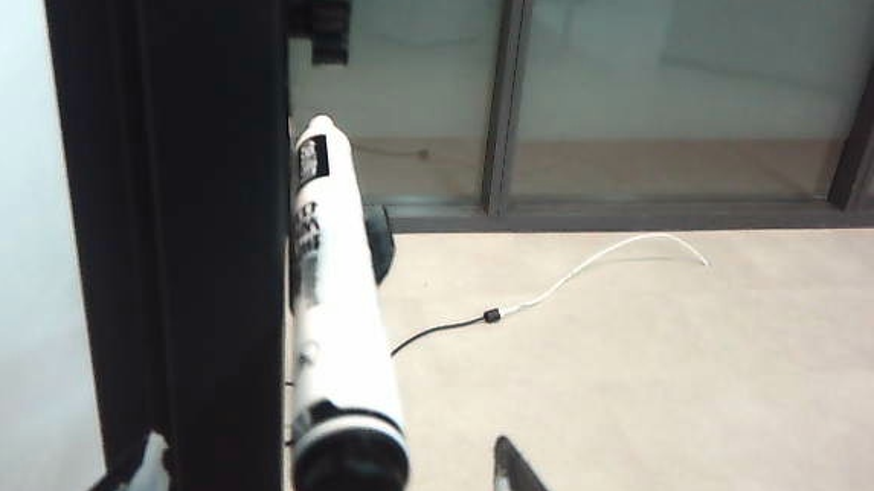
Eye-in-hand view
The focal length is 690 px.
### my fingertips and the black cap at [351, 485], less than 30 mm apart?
Yes.

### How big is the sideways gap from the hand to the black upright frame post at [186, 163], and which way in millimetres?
25 mm left.

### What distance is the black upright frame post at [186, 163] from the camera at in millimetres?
About 112 mm.

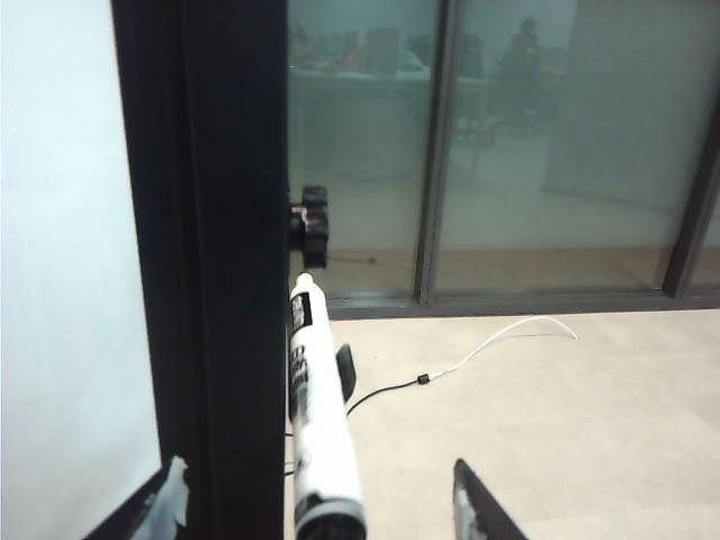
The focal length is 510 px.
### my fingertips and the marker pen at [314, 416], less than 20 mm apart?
No.

